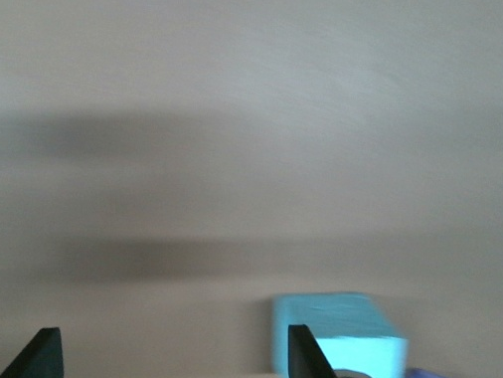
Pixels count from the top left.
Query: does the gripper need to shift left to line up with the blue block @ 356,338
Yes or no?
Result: No
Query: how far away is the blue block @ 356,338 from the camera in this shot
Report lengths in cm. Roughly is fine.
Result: 23
